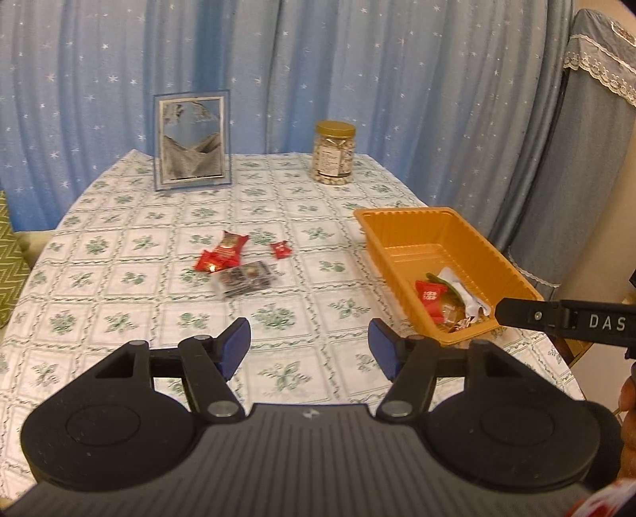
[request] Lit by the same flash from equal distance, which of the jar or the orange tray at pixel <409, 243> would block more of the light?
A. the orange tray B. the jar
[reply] A
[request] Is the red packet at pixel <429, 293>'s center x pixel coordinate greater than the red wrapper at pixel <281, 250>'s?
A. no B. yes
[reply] B
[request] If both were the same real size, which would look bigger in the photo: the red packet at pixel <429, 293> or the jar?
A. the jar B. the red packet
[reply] B
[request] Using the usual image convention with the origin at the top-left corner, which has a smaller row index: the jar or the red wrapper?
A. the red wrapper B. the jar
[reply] B
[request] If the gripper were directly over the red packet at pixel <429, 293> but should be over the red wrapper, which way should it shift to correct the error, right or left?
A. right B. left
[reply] B
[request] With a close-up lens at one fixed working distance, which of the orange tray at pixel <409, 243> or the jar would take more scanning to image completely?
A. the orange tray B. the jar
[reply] A
